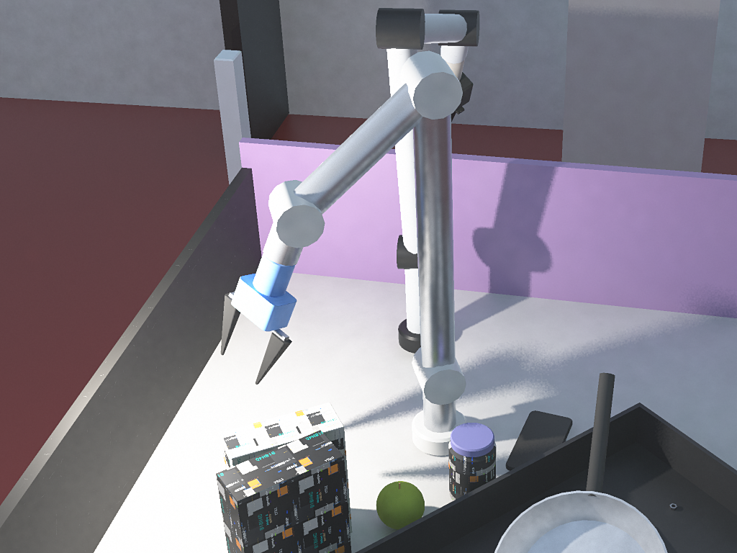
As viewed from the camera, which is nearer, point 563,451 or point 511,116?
point 563,451

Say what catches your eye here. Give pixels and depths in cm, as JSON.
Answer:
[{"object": "jar", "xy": [471, 458], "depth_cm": 179.4}]

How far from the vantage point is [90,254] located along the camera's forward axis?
3848mm

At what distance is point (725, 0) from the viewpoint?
13.222 ft

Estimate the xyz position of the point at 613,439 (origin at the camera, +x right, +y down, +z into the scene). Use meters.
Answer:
(0.382, 0.254, 1.914)

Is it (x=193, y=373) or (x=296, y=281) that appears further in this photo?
(x=296, y=281)

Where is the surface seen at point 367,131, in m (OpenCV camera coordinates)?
(-0.001, -0.195, 1.653)

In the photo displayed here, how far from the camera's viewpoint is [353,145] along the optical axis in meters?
1.66

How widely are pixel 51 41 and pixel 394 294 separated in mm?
2826

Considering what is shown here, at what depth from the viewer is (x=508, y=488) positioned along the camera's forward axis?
1.81 meters

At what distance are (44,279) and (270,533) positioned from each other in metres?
2.29

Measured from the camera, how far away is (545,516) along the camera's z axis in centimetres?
168.8

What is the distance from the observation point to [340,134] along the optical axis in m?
4.47

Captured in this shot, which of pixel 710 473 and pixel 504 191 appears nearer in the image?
pixel 710 473

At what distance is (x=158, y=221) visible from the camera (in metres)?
4.00

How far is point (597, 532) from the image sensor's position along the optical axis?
1.67m

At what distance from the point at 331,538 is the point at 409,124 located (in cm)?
58.0

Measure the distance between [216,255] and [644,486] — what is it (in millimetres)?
836
